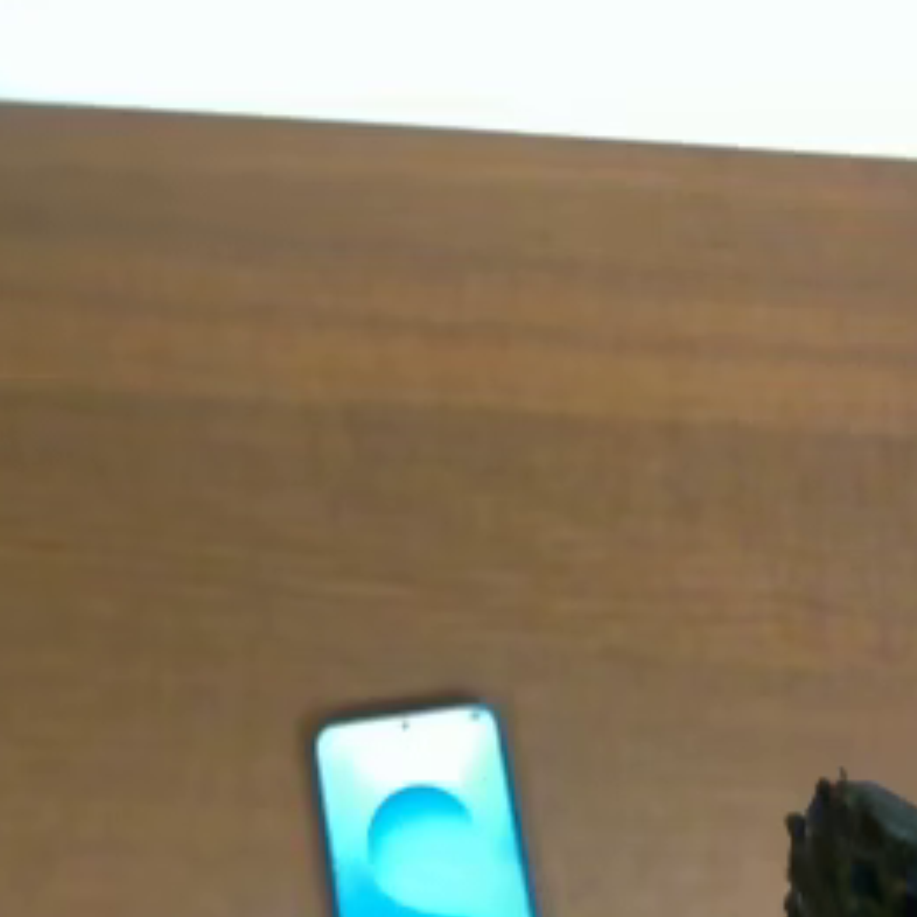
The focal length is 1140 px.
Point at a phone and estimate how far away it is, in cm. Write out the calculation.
Location: (418, 803)
Edges: (337, 904), (528, 878)
Apparent span = √((528 - 337)² + (904 - 878)²) = 193 px
True span ≈ 7.3 cm
Distance from the camera = focal length · true span / apparent span = 1140 · 7.3 / 193 = 43.1 cm
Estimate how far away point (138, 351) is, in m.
0.51
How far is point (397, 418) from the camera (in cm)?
50.0
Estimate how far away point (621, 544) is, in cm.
48.3
